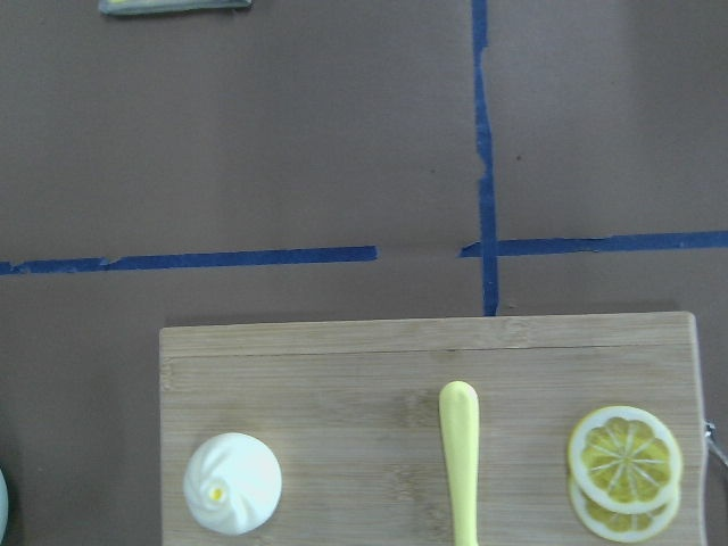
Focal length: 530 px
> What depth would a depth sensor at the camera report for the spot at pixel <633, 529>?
293 millimetres.
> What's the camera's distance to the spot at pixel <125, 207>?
380 millimetres.
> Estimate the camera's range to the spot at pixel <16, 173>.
396 millimetres.
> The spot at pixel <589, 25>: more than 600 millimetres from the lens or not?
No.
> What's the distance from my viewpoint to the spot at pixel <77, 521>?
370 millimetres.
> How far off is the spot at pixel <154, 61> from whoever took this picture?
383 millimetres.
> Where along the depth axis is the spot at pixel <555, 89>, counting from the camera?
336 millimetres.
